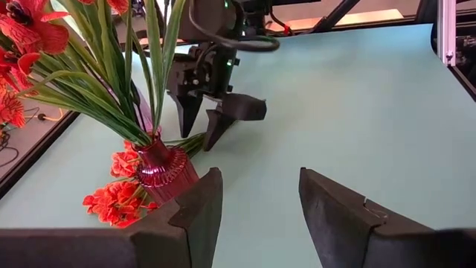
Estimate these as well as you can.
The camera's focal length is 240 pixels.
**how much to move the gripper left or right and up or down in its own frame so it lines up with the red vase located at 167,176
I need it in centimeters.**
8.6 to the left; 7.0 down

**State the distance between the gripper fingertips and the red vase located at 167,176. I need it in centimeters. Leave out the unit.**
16.7

